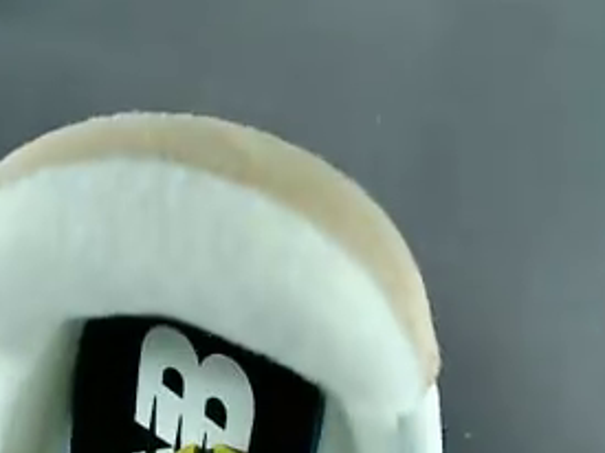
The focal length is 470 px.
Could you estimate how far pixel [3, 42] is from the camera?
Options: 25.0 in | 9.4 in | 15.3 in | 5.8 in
5.8 in
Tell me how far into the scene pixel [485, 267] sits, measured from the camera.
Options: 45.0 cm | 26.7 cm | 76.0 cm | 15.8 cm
15.8 cm
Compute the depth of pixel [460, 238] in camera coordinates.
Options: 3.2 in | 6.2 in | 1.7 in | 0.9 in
6.2 in
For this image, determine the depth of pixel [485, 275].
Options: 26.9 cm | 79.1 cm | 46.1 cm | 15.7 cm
15.7 cm
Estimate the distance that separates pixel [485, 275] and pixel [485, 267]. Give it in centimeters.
0.3 cm
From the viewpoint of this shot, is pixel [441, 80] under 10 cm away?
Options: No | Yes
No
